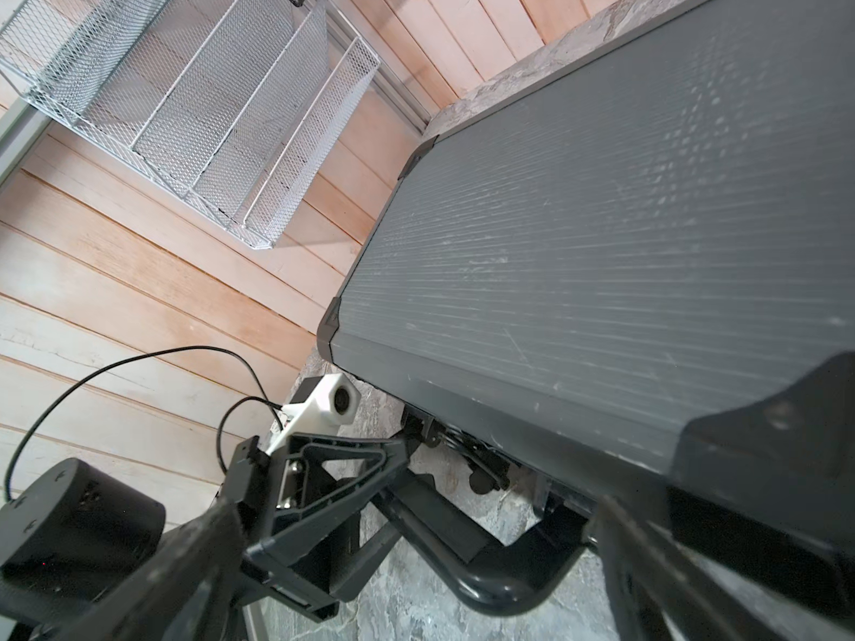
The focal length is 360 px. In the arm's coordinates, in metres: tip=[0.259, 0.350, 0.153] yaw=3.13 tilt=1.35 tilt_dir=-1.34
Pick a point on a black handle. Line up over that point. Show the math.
Black handle: at (484, 585)
Spot straight below the gripper: (502, 546)
Offset right in the image ≈ -0.030 m
Offset up in the image ≈ -0.002 m
Image right, in the arm's axes = (cos(yaw), sin(yaw)) = (cos(3.13), sin(3.13)) = (-1.000, 0.012)
Image up, in the arm's axes = (-sin(yaw), cos(yaw)) = (-0.012, -1.000)
Move = offset right × image right + offset up × image up = -0.030 × (-1.000, 0.012) + (-0.002) × (-0.012, -1.000) = (0.030, 0.002) m
Goal = tip + move = (0.259, 0.350) + (0.030, 0.002) = (0.289, 0.352) m
Length of the move = √(0.030² + 0.002²) = 0.030 m
Lined up before the move (within 0.02 m)? 0.030 ≥ 0.02, so no
